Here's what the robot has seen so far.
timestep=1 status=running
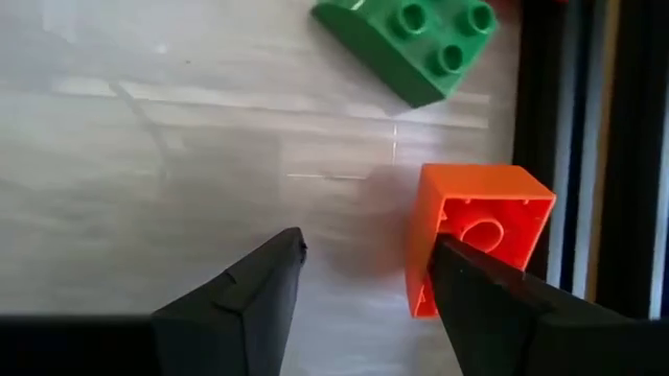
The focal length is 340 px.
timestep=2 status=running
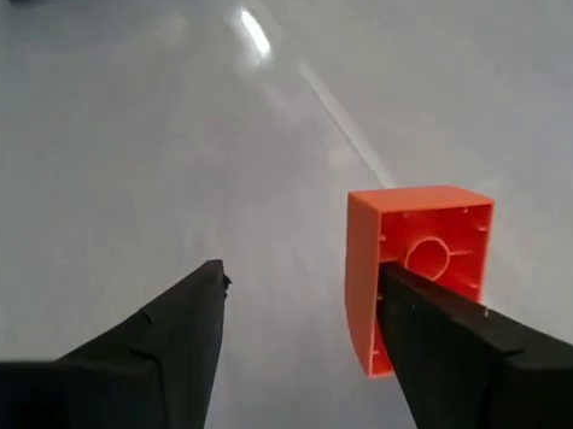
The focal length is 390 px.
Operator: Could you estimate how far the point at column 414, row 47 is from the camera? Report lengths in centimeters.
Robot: roughly 19.6 cm
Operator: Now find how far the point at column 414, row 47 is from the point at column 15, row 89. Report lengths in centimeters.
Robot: roughly 25.7 cm
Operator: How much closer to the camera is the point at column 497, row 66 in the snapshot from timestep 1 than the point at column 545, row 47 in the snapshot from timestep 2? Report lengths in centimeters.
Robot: 5.0 cm
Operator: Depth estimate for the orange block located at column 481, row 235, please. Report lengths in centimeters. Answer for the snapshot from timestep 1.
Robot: roughly 10.1 cm
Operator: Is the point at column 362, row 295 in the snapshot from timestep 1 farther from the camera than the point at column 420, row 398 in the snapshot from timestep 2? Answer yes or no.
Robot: yes
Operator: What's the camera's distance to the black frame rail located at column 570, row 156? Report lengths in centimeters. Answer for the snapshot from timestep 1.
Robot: roughly 12.8 cm
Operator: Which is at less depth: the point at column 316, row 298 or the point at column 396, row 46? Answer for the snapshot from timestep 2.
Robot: the point at column 316, row 298
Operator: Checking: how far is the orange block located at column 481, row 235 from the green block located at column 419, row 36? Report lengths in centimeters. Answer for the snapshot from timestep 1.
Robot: roughly 6.2 cm
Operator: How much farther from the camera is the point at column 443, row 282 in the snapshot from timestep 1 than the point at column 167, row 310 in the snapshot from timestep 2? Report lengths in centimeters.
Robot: 2.6 cm
